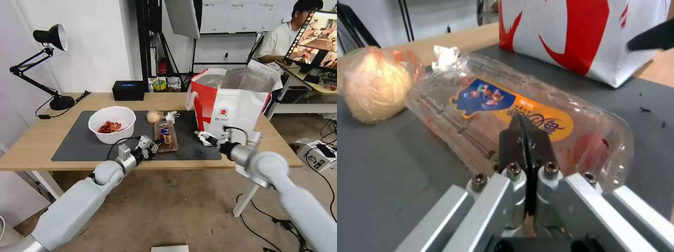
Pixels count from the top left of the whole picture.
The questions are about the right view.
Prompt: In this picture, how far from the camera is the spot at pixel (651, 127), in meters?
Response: About 0.186 m

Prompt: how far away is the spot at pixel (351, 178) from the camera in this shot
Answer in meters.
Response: About 0.152 m

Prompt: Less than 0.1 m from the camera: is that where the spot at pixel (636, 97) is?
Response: No

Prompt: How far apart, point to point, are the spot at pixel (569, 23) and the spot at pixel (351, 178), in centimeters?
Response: About 29.5 cm

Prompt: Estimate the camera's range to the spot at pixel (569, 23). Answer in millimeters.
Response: About 251 mm

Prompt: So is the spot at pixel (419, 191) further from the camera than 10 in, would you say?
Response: No

